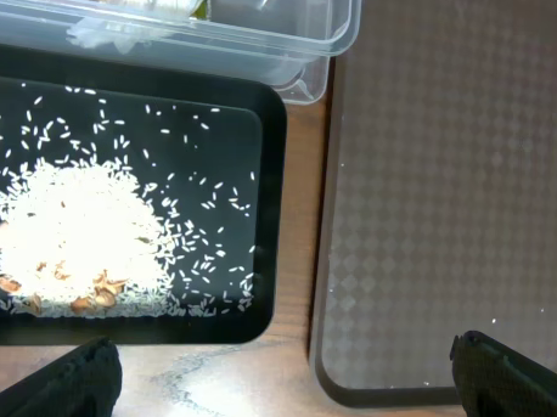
Query: How far forward until the jaws are level with the black tray @ [237, 150]?
Result: 236 millimeters
Query: Figure out whether the black tray @ [237, 150] lies left or right of the hand.
Result: left
